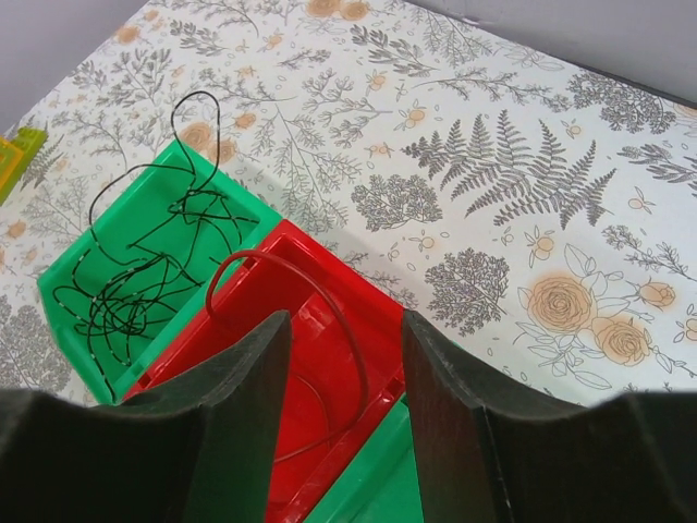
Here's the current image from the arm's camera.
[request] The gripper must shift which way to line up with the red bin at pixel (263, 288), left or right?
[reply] left
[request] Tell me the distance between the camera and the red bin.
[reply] 26.7 cm
